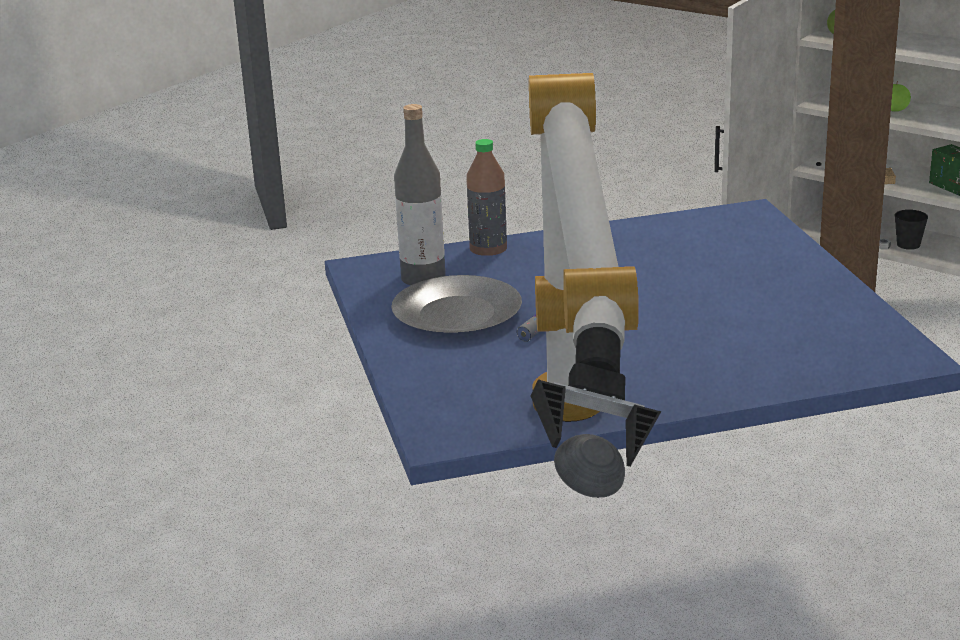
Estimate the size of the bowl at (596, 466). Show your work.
Actual size ≈ 7.5 cm
Edge pixels: (555, 466), (624, 466)
Size in pixels = 624 - 555 = 69 px
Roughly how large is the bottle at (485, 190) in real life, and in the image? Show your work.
Actual size ≈ 20.5 cm
Edge pixels: (483, 139), (488, 255)
Size in pixels = √((488 - 483)² + (255 - 139)²) = 116 px
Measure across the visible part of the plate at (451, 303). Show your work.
Actual size ≈ 20.8 cm
Edge pixels: (391, 307), (521, 299)
Size in pixels = √((521 - 391)² + (307 - 299)²) = 130 px
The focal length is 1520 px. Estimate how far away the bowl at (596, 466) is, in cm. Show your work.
Depth = focal length · actual size / size in pixels = 1520 · 7.5 / 69 = 165.2 cm
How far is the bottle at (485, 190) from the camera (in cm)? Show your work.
Depth = focal length · actual size / size in pixels = 1520 · 20.5 / 116 = 268.6 cm
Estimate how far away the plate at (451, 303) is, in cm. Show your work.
Depth = focal length · actual size / size in pixels = 1520 · 20.8 / 130 = 243.2 cm
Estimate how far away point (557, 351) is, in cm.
209.5
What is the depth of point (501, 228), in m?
2.626
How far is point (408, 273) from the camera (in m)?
2.534
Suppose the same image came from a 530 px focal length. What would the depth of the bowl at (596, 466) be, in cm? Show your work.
Depth = focal length · actual size / size in pixels = 530 · 7.5 / 69 = 57.6 cm
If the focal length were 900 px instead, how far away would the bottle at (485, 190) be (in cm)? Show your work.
Depth = focal length · actual size / size in pixels = 900 · 20.5 / 116 = 159.1 cm
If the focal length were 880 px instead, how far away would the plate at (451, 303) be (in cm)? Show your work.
Depth = focal length · actual size / size in pixels = 880 · 20.8 / 130 = 140.8 cm
